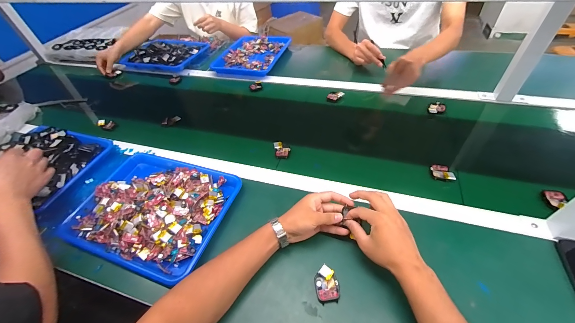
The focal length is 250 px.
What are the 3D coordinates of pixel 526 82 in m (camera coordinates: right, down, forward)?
(1.347, -0.443, 1.402)

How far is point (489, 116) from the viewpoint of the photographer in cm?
74.4

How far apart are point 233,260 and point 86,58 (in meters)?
1.235

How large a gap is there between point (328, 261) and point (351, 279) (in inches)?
1.95

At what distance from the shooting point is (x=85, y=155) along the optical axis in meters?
0.657

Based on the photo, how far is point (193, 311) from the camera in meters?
0.358

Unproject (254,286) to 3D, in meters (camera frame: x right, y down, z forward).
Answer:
(-0.057, 0.214, 0.426)

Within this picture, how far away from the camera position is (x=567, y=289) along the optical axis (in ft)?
1.258

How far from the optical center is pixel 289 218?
44.4 cm

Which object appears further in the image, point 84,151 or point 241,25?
point 241,25

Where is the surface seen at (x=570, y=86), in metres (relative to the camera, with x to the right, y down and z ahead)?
(1.375, -0.365, 1.213)

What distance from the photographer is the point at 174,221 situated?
50.3 cm

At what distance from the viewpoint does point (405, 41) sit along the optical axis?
957mm

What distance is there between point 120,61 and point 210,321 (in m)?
1.094

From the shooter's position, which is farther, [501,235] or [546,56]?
[546,56]

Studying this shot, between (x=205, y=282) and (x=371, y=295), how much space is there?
0.864 ft

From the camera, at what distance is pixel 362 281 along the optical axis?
0.417 metres

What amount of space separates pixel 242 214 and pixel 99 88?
118.4 cm

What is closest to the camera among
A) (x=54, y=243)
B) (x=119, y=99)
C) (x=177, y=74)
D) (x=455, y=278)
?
(x=455, y=278)

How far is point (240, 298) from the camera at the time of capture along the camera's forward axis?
0.413 m

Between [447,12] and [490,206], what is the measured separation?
2.057ft

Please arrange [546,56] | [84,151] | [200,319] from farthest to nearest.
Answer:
[546,56] → [84,151] → [200,319]

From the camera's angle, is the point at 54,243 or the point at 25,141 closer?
the point at 54,243
